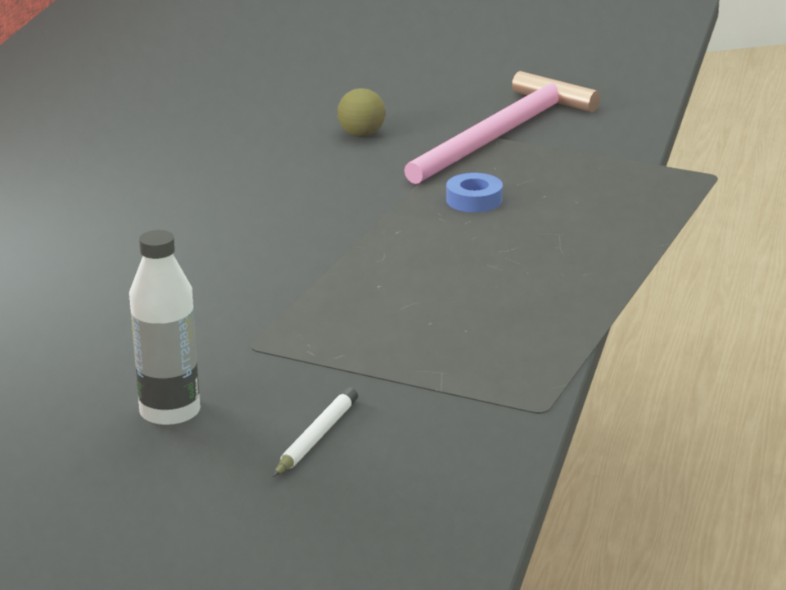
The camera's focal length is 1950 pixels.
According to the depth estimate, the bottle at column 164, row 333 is 5.6 ft from the camera.
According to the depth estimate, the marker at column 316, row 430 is 5.6 ft from the camera.
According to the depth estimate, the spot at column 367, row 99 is 7.5 ft from the camera.
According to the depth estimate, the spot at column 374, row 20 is 8.7 ft from the camera.
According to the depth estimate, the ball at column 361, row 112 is 7.4 ft from the camera.
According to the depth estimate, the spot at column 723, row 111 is 14.0 ft from the camera.
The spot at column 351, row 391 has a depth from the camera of 5.8 ft.
